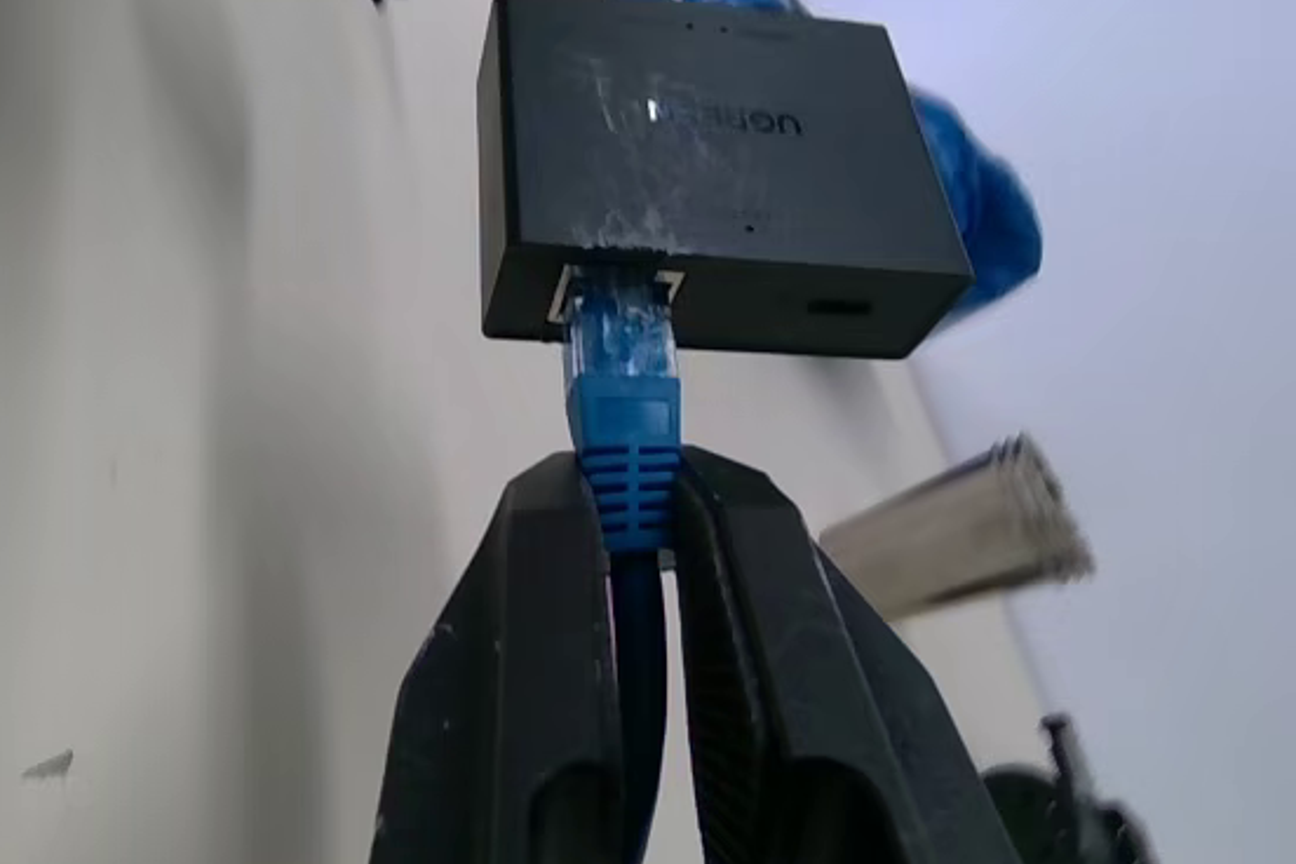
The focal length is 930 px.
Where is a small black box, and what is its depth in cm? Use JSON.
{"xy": [736, 151], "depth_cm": 10.6}
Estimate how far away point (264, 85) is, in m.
0.234
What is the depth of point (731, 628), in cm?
6.8
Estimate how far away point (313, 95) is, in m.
0.249
